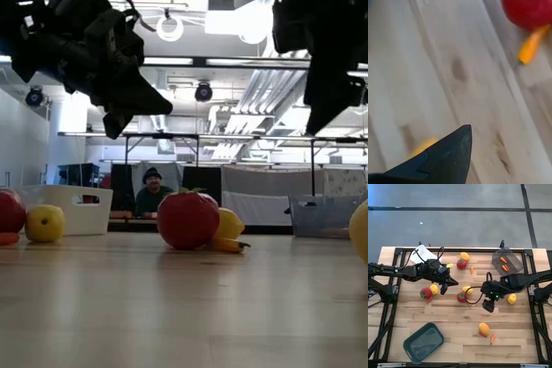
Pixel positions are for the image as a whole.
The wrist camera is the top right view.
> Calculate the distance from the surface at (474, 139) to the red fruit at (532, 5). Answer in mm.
~168 millimeters
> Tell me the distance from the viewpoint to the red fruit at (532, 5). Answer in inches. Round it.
~7 inches
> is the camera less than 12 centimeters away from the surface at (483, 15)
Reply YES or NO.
NO
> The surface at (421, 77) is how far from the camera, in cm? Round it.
~29 centimeters
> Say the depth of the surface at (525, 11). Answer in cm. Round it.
~18 centimeters
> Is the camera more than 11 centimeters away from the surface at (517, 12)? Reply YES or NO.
YES
